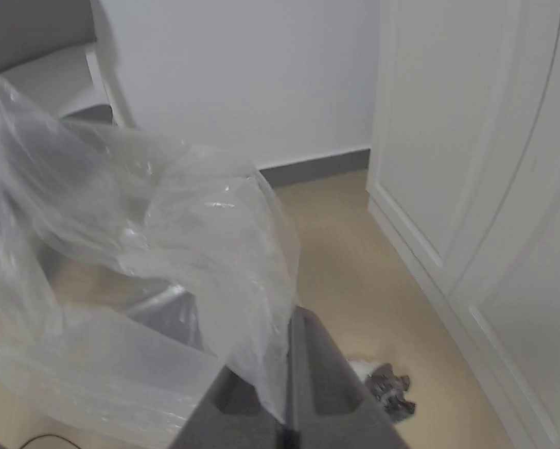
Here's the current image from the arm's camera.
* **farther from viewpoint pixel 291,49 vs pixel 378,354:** Pixel 291,49
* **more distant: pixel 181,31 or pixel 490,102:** Pixel 181,31
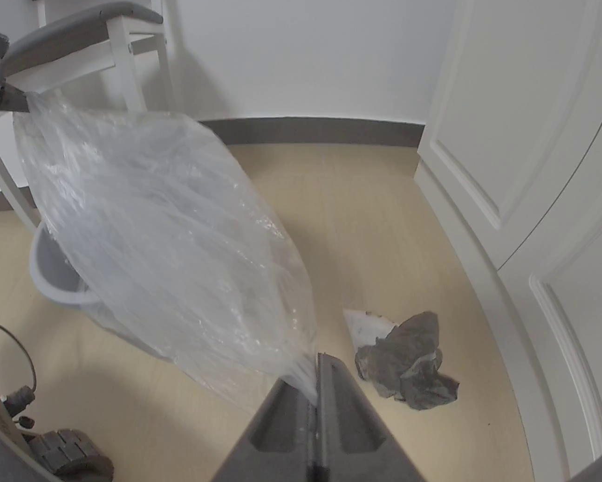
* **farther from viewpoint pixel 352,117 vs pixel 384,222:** Pixel 352,117
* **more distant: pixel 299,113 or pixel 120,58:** Pixel 299,113
